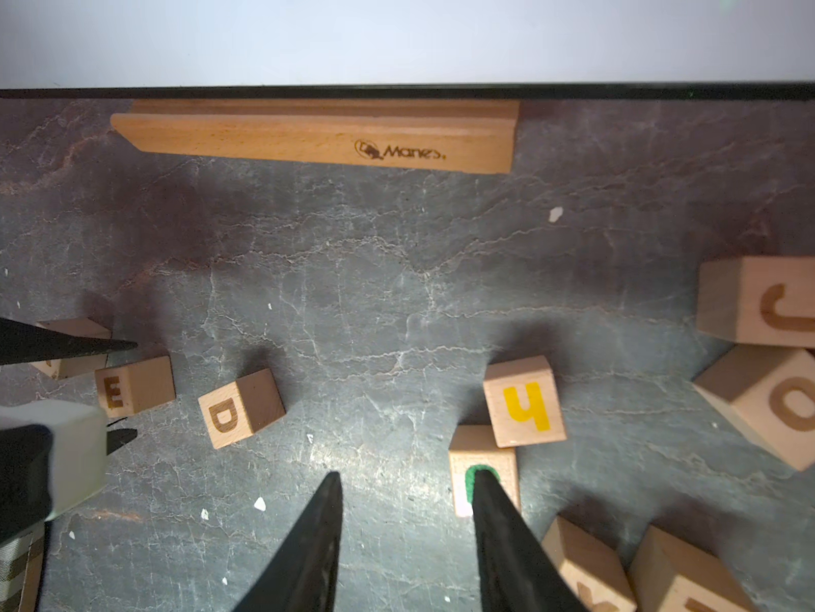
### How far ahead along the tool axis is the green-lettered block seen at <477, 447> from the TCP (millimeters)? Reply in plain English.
In the pointing direction, the distance still to close between the jaws and the green-lettered block seen at <477, 447> is 49mm.

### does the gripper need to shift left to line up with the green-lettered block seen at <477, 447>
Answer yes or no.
No.

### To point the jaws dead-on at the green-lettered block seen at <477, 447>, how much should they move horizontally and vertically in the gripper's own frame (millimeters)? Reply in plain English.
In the end effector's frame, pointing the fingers straight at the green-lettered block seen at <477, 447> calls for a shift of 32mm right and 38mm down.

